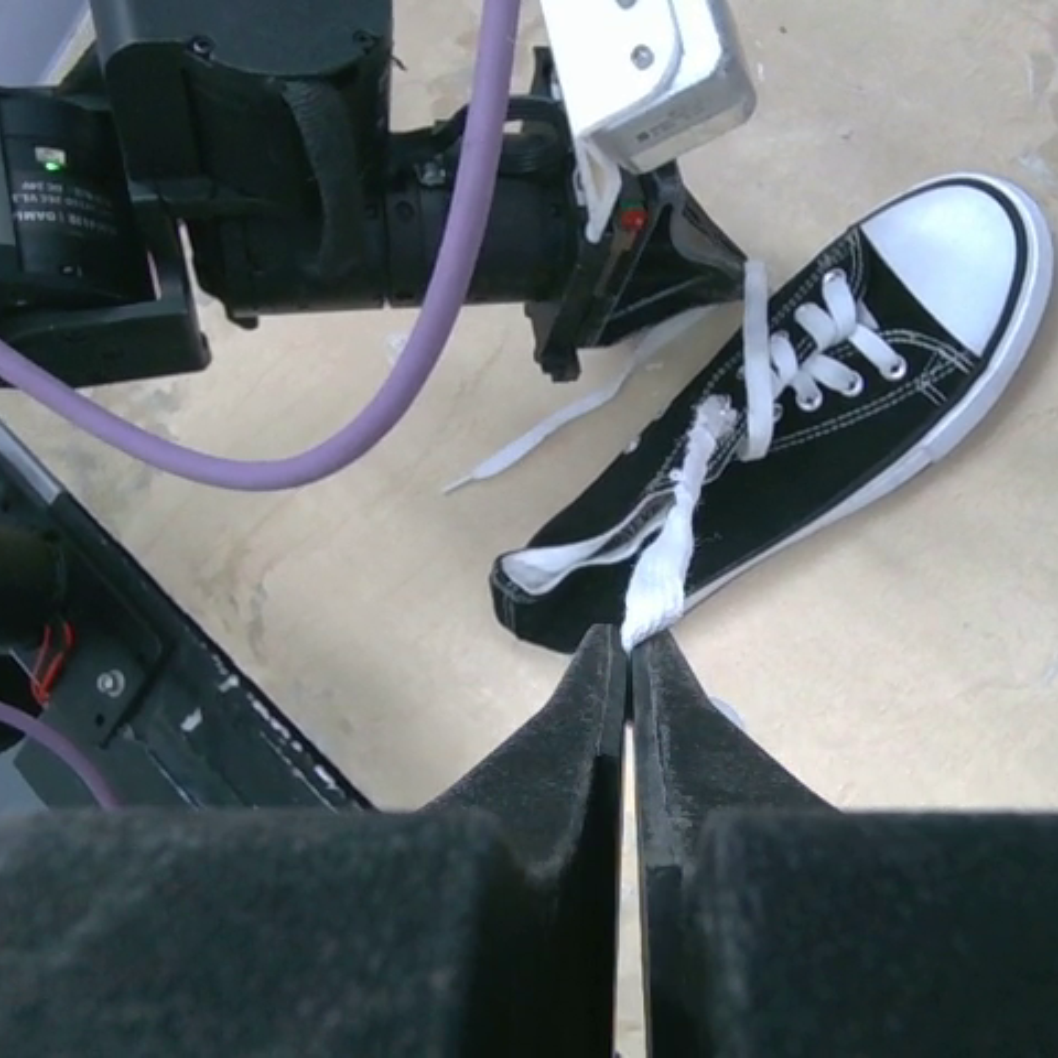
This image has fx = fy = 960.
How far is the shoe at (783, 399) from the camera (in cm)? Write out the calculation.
Physical span ≈ 24.4 cm
Edges: (494, 565), (1051, 246)
Span in the image = √((1051 − 494)² + (565 − 246)²) = 642 px
Distance = focal length × physical span / span in the image = 960 × 24.4 / 642 = 36.5 cm
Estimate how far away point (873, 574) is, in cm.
38.1
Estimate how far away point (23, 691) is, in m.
0.53
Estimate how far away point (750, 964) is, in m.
0.03
